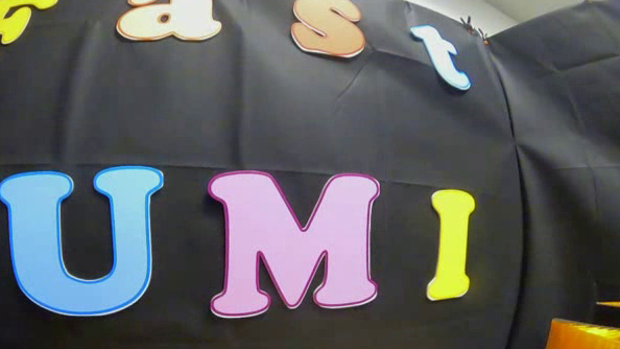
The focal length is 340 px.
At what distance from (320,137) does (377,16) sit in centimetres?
54.2

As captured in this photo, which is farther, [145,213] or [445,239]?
[445,239]

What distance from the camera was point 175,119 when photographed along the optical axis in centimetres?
64.5

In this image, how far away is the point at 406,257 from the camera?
0.78 m

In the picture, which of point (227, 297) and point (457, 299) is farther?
point (457, 299)

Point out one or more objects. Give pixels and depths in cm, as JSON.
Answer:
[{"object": "black cloth", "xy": [214, 113], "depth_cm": 67.7}]

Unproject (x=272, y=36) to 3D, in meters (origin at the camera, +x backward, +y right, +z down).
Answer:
(-0.780, -0.073, -0.396)

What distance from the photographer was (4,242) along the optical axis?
0.45m

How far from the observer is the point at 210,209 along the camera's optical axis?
62.8cm

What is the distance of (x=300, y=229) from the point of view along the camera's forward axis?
26.73 inches

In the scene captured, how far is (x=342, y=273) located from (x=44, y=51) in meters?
0.91

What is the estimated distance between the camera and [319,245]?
686 millimetres

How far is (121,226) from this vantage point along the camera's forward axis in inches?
21.63

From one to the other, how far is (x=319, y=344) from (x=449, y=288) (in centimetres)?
40.2

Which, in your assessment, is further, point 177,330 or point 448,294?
point 448,294

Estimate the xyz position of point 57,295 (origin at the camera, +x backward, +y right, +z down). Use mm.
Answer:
(-471, -474, 244)

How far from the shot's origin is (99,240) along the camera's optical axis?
536mm

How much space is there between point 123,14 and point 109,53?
0.495ft
